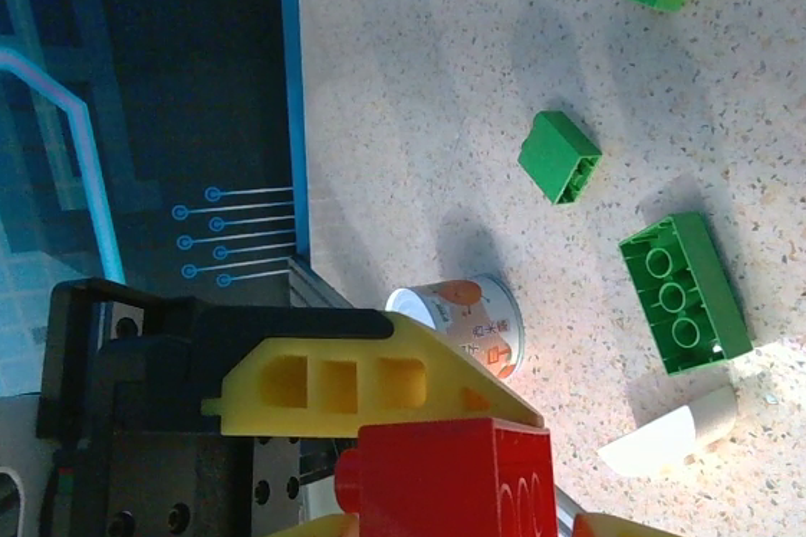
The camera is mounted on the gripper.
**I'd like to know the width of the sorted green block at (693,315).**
3.6 centimetres.

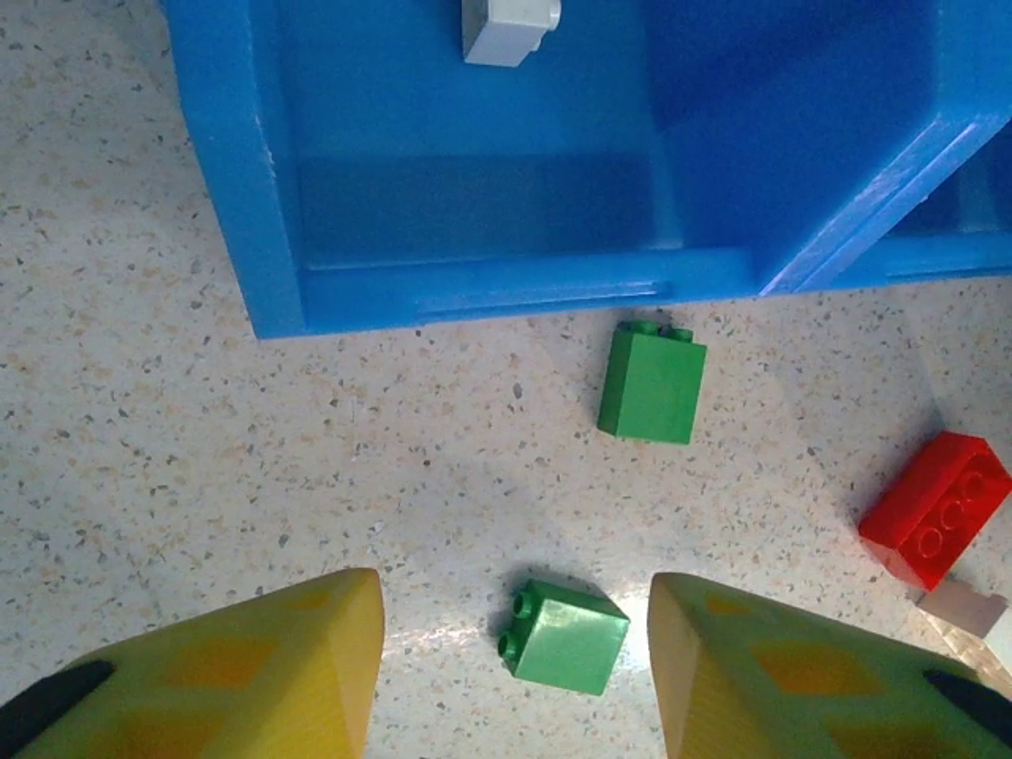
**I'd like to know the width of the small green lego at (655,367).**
3.5 centimetres.

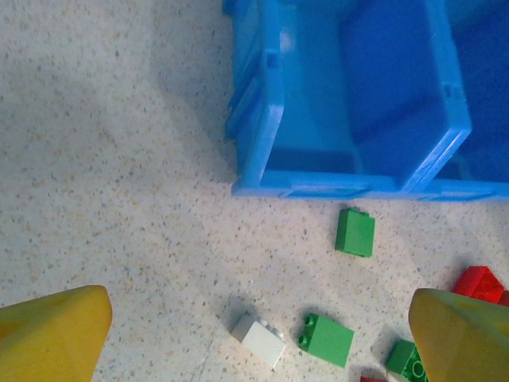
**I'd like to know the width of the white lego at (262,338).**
2.2 centimetres.

